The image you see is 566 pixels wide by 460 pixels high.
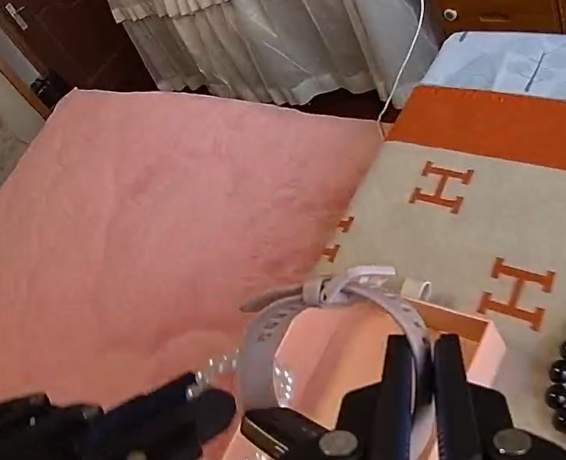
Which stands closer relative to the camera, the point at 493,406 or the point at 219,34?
the point at 493,406

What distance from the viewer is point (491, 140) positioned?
1.209 feet

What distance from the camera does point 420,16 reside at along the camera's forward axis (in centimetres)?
116.9

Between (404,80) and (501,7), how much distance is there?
36.9cm

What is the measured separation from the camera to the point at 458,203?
35.4 cm

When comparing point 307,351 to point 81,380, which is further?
point 81,380

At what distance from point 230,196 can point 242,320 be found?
0.728 ft

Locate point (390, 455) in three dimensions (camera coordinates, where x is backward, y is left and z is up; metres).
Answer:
(-0.076, -0.017, -0.040)

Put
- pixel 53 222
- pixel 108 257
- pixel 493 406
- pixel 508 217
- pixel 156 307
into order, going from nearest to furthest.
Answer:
pixel 493 406 → pixel 508 217 → pixel 156 307 → pixel 108 257 → pixel 53 222

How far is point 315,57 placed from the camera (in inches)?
57.14

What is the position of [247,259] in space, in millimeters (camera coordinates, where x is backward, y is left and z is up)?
(-650, 50, -40)

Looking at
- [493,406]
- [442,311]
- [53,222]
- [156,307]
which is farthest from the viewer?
[53,222]

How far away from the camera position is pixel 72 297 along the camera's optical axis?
89.0 centimetres

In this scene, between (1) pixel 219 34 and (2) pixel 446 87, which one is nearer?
(2) pixel 446 87

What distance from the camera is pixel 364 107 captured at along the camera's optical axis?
4.829ft

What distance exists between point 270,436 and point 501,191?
28.1cm

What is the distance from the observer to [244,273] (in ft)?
2.097

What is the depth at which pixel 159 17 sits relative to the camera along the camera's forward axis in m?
1.795

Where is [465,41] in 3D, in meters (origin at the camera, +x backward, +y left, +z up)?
(-0.463, -0.189, 0.207)

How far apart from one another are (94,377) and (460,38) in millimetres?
725

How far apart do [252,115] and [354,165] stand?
0.287m

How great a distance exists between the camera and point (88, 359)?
0.757 meters

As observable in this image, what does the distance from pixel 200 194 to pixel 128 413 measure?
0.653 meters
